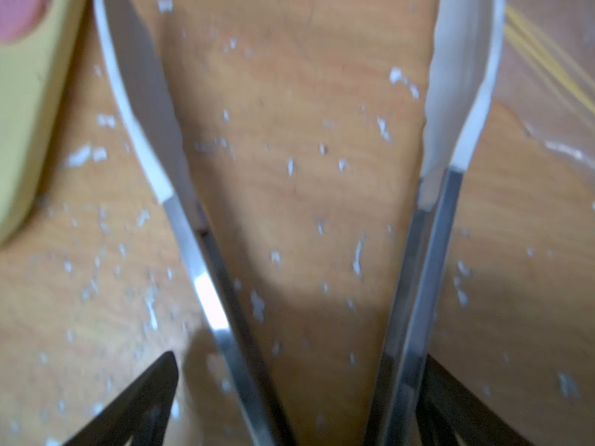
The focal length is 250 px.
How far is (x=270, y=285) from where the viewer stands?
0.334 ft

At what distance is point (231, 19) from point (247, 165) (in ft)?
0.23

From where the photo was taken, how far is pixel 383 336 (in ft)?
0.33

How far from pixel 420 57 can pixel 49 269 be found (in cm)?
18.5

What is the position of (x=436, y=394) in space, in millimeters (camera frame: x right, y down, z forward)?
(44, 51, 82)

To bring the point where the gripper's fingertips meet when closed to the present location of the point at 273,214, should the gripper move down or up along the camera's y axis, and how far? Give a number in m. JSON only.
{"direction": "up", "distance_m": 0.053}

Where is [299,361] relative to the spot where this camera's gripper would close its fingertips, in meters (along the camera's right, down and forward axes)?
(0.004, 0.001, 0.002)

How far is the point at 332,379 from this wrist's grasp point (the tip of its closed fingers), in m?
0.02

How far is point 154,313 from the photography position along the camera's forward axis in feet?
0.33

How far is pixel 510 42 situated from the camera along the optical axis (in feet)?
0.38

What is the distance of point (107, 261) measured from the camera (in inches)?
4.09

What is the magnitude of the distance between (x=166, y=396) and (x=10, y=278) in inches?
3.41

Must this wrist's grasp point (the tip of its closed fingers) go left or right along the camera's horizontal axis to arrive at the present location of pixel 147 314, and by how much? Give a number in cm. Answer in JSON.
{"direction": "left", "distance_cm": 5.9}

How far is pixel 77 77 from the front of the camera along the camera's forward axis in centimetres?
11.4

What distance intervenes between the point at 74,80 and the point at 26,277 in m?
0.09

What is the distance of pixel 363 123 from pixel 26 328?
16.5 cm

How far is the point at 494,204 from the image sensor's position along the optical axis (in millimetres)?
106

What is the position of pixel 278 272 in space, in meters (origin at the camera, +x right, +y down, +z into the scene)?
(-0.008, 0.019, 0.102)

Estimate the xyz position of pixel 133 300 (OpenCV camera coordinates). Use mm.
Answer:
(-69, 30, 102)

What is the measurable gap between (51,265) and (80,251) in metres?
0.01

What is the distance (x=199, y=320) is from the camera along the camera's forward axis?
0.10m

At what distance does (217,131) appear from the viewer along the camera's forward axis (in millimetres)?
111
